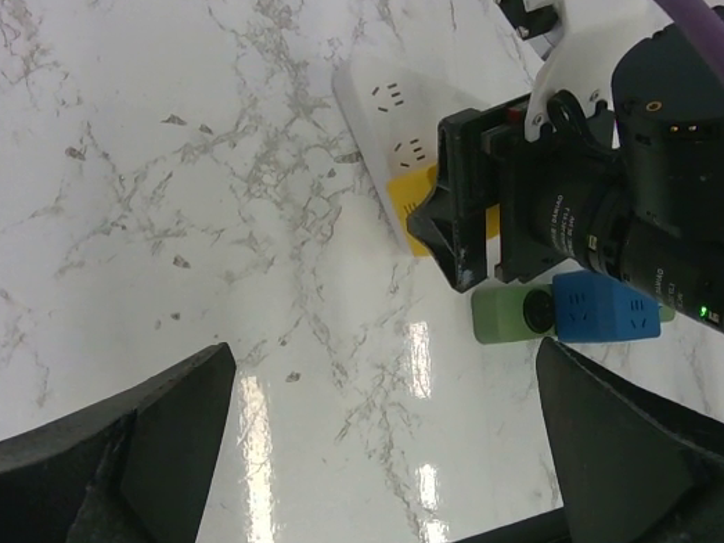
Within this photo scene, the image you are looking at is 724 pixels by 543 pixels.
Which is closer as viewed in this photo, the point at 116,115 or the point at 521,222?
the point at 521,222

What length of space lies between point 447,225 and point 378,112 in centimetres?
11.9

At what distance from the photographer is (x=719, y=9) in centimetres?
16.8

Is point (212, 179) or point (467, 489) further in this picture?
point (467, 489)

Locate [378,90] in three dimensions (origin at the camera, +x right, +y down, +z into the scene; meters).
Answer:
(0.012, -0.130, 0.394)

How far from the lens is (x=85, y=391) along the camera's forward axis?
1.013 feet

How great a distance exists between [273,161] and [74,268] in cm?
14.4

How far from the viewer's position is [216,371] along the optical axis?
13.6cm

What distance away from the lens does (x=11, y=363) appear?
11.60 inches

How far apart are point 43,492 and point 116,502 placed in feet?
0.07

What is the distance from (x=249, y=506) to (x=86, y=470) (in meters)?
0.29

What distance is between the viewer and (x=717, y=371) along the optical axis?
618mm

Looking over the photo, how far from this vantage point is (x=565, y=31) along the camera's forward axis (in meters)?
0.23

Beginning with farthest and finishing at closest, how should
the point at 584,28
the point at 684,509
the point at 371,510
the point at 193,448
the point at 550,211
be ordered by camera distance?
the point at 371,510 > the point at 550,211 > the point at 584,28 > the point at 193,448 > the point at 684,509

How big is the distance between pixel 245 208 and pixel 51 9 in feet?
0.52

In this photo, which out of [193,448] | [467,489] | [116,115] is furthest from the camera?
[467,489]

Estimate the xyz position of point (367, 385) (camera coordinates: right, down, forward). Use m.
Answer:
(0.004, 0.083, 0.393)

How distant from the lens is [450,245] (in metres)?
0.32

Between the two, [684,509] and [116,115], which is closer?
[684,509]

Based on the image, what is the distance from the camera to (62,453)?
0.08 m

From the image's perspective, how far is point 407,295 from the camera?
421 mm

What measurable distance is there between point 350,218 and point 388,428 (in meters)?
0.16

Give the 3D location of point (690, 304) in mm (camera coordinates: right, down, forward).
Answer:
(130, 13, 207)
